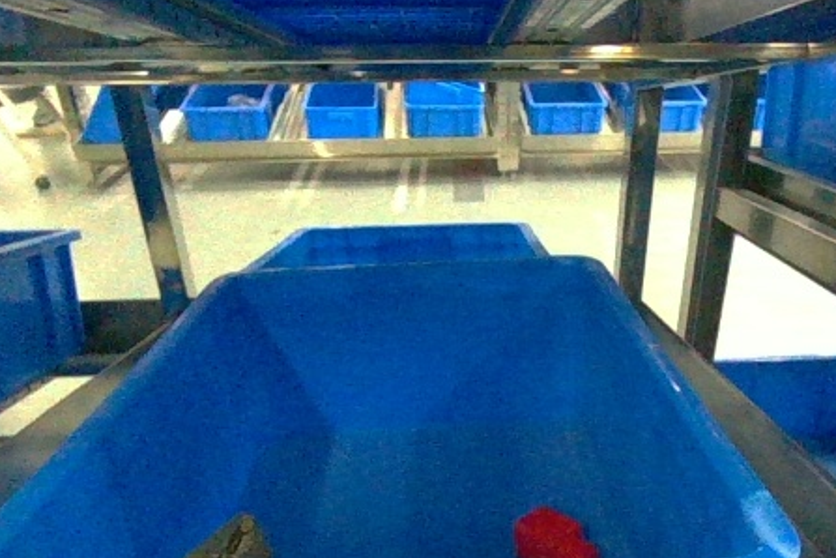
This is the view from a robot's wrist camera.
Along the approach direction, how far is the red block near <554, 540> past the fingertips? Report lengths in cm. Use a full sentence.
Along the gripper's pointing direction, the red block near <554, 540> lies ahead of the fingertips by 31.1 centimeters.

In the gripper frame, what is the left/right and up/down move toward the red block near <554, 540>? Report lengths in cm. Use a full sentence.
To line the gripper up with the red block near <554, 540> in its own frame, it should move 1.4 centimeters to the right and 28.7 centimeters down.

